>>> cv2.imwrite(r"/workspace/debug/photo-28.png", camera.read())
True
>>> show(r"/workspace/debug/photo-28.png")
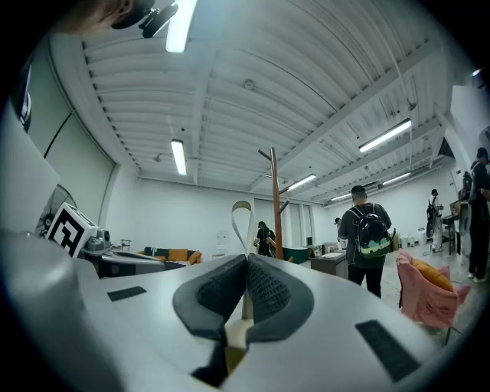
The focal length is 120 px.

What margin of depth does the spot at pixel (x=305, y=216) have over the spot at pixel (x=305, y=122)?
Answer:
404 cm
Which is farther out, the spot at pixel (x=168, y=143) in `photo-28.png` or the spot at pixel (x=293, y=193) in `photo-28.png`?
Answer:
the spot at pixel (x=293, y=193) in `photo-28.png`
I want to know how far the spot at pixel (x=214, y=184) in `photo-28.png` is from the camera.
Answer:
476 cm
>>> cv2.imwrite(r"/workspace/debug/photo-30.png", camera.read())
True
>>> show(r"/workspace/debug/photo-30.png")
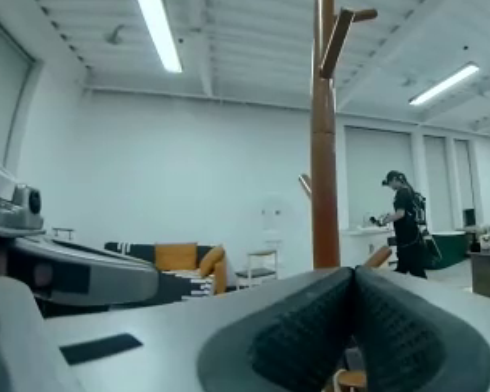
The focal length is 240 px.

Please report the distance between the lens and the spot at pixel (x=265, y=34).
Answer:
283 cm
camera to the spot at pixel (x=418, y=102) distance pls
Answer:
313 cm
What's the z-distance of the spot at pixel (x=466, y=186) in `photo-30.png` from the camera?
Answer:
426 cm
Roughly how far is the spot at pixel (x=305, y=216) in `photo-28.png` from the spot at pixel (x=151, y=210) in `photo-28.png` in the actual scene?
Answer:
743 cm
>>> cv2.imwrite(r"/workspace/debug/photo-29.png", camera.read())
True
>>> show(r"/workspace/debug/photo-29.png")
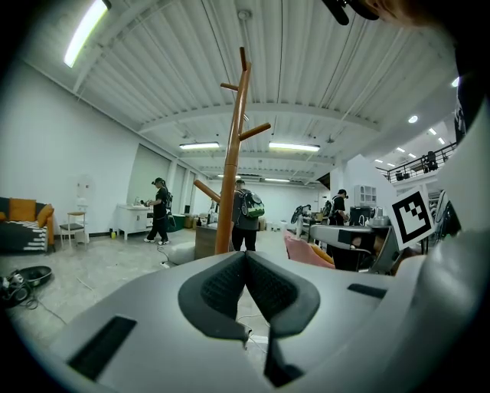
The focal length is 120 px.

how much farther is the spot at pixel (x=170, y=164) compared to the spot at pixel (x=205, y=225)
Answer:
287 cm
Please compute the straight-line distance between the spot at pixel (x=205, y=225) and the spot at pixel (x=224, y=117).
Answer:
266 cm
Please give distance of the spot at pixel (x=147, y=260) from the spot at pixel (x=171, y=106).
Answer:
362 cm
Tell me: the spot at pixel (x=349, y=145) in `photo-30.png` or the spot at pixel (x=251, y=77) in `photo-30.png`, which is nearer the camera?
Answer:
the spot at pixel (x=251, y=77) in `photo-30.png`
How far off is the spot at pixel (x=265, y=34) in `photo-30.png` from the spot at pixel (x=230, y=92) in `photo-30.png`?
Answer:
166 cm
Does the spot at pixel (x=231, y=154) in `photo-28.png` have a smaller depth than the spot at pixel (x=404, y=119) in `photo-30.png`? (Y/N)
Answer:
Y
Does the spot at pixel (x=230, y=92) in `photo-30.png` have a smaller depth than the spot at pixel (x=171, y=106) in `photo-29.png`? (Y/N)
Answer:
N
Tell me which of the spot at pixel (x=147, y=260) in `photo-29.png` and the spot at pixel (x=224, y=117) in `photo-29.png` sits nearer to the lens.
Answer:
the spot at pixel (x=147, y=260) in `photo-29.png`
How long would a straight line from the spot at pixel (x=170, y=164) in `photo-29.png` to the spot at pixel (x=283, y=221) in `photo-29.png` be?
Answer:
629 cm
